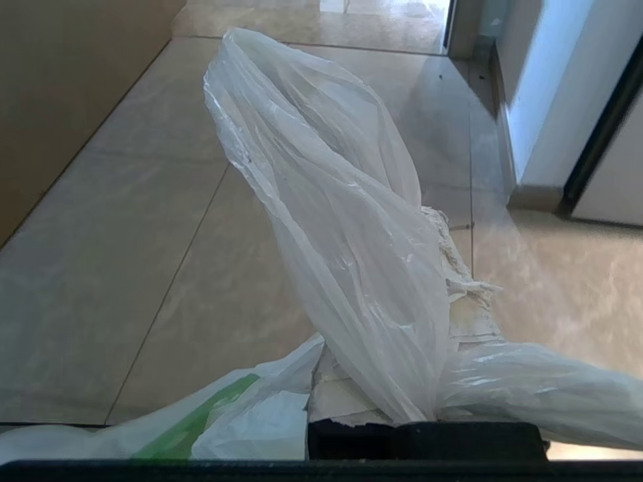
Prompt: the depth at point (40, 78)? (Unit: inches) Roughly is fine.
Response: roughly 41 in

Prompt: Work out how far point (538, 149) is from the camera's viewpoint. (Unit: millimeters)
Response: roughly 863 mm

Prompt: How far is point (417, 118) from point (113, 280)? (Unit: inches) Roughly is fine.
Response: roughly 34 in

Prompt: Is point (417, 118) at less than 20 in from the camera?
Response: nope

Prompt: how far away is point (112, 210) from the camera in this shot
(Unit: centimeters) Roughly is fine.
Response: roughly 106 cm

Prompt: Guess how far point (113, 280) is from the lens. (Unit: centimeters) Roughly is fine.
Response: roughly 93 cm

